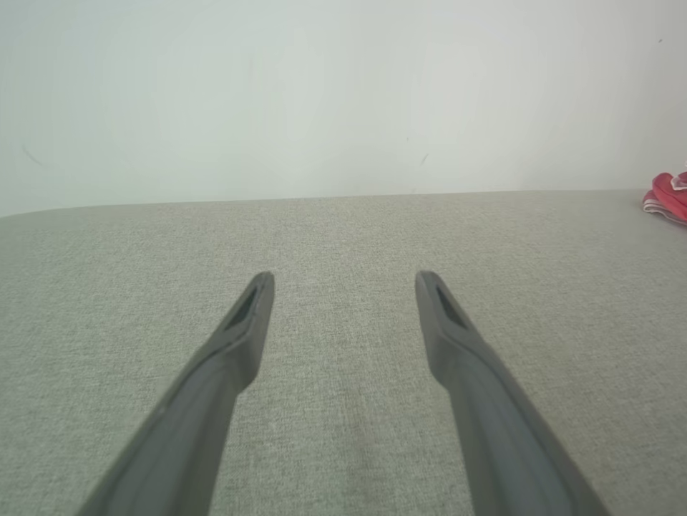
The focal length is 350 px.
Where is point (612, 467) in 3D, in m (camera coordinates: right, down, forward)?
(0.131, 0.102, 0.158)

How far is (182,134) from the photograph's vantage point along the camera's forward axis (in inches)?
19.71

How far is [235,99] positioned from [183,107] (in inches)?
2.86

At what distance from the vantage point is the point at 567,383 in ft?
0.633

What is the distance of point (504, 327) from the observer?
225 mm

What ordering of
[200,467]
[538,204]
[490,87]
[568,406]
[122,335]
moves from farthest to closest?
[490,87] → [538,204] → [122,335] → [568,406] → [200,467]

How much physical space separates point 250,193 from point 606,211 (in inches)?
19.25

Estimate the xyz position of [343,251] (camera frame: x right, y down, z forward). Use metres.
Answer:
(0.000, -0.006, 0.294)

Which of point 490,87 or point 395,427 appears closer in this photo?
point 395,427

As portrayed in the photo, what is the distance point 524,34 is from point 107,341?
64.4 centimetres

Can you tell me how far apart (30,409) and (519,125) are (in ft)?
2.267

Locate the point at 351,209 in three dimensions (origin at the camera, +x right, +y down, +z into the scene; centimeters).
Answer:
(0.8, -5.3, 37.8)

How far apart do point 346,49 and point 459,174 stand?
275 millimetres

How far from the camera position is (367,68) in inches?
19.80

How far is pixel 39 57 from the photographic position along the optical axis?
0.424 m

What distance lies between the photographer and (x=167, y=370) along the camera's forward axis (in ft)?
0.613

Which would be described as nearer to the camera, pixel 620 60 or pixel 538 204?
pixel 538 204

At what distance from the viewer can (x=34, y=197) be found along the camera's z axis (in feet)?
1.648

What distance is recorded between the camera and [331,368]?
0.193m

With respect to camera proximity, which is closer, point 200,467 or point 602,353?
point 200,467

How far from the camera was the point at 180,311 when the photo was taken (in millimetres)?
226

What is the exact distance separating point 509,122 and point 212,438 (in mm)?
649

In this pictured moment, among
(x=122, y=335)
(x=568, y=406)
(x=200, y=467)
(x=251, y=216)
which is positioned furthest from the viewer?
(x=251, y=216)
